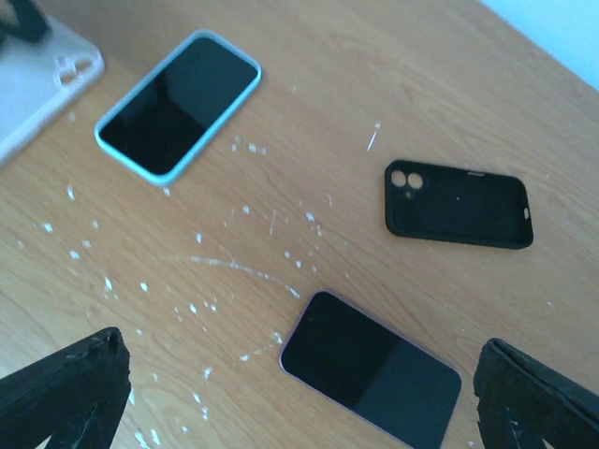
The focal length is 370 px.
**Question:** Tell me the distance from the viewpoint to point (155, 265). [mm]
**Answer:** 286 millimeters

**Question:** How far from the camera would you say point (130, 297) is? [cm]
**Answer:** 27.5 centimeters

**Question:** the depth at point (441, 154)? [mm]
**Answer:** 376 millimeters

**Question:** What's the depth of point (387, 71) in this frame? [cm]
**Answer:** 39.5 centimeters

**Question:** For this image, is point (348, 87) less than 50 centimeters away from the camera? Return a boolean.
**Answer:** true

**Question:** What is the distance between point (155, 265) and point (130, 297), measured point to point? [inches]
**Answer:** 1.2 inches

